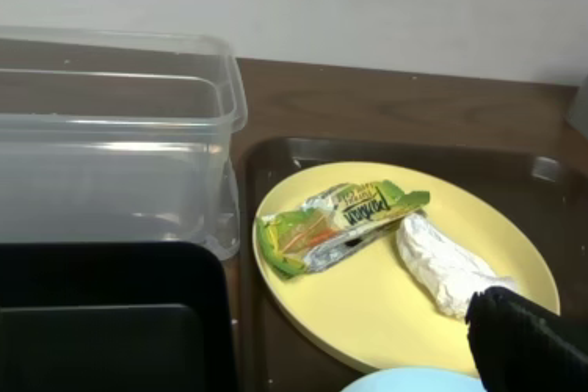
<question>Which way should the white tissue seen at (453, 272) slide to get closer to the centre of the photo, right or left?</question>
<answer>left</answer>
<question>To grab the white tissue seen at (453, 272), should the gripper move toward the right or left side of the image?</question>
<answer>right</answer>
